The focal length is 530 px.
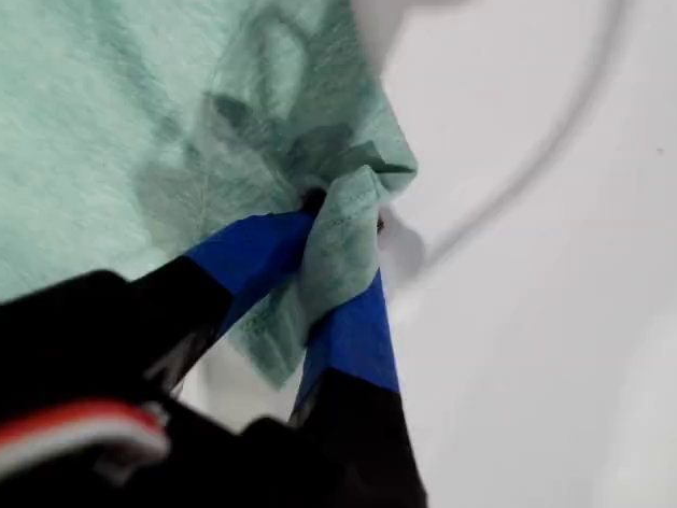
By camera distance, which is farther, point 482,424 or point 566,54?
point 482,424

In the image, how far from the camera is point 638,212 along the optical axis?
15.9cm

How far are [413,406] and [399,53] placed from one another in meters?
0.14

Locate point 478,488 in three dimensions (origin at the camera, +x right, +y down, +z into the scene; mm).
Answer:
(60, 101, 230)

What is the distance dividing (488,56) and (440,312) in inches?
3.46

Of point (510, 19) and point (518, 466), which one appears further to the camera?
point (518, 466)

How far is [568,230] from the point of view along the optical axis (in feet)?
0.55

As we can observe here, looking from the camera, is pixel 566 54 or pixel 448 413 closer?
pixel 566 54

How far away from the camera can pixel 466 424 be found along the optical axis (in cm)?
21.4

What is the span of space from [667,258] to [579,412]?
0.07 metres

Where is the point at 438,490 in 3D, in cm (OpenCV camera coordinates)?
(4.4, 10.5, 23.6)

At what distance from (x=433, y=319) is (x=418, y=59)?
9.0cm

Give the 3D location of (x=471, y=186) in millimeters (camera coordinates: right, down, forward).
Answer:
(42, -21, 166)

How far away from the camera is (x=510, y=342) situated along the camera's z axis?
0.19 m

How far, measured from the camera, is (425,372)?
8.11 inches

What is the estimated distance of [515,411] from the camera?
20.6cm

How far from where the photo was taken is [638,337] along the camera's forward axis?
0.18m

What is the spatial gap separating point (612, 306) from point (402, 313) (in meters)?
0.07

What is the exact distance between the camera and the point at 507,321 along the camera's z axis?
7.37 inches

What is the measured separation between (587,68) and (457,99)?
0.03m

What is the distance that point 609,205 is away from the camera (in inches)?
6.30
